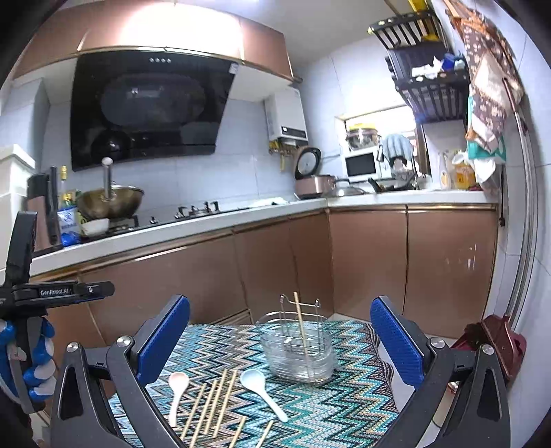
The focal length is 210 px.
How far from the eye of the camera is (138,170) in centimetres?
95.3

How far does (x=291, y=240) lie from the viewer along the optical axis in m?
0.967

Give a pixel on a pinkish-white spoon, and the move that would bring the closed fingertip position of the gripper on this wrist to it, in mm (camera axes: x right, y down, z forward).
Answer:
(177, 388), offset (-227, 300, 206)

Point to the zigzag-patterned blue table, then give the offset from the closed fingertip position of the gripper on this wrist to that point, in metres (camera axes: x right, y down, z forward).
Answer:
[344, 407], offset (0.114, 0.271, 0.145)

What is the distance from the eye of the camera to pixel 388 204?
895mm

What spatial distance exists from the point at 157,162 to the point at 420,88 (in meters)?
1.409

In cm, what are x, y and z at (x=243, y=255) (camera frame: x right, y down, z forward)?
(-14.1, 7.9, 79.5)

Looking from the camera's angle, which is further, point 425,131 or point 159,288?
point 425,131

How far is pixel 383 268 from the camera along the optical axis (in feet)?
3.190

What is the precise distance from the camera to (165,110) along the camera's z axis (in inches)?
31.12

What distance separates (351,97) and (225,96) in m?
1.030

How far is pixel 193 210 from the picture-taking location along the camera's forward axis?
3.295ft

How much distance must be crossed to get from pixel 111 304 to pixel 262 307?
1.957 feet

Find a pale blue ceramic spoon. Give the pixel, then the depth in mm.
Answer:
(257, 384), 356 mm

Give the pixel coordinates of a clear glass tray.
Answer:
(299, 348)

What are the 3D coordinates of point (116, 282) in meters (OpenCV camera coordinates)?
(-0.484, 0.141, 0.476)

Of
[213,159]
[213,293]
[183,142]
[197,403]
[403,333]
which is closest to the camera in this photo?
[403,333]

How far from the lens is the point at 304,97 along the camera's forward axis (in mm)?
1681

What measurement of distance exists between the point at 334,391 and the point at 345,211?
0.896m

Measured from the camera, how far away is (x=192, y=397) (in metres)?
0.322

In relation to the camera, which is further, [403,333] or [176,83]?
[176,83]
